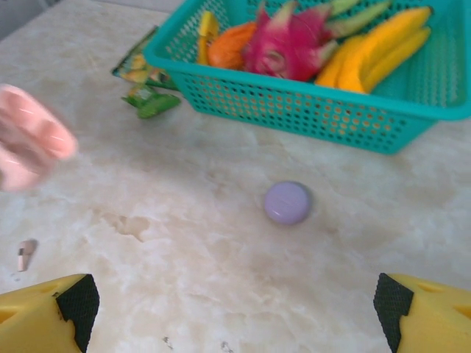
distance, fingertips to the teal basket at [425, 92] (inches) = 14
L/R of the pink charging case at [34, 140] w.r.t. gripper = left
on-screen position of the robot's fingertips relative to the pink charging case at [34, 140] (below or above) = below
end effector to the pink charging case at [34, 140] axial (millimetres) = 84
